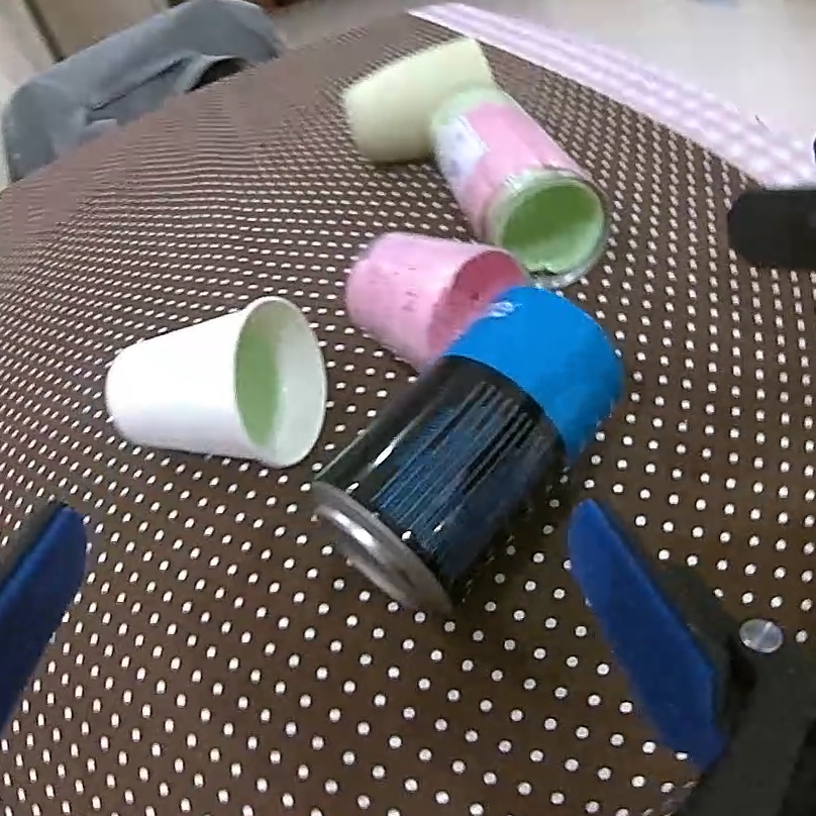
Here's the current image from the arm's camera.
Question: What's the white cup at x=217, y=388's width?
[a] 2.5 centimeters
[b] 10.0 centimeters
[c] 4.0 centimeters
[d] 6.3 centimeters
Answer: d

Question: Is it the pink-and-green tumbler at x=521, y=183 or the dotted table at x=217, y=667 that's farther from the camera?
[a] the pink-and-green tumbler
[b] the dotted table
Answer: a

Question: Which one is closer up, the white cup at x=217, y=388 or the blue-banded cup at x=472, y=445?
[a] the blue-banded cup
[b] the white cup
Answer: a

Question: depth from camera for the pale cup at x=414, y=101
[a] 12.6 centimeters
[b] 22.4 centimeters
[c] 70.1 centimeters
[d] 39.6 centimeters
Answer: d

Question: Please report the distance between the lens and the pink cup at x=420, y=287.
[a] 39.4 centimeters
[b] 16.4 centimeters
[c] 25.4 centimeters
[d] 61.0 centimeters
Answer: c

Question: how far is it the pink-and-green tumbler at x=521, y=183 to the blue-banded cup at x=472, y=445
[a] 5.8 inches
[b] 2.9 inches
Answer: a

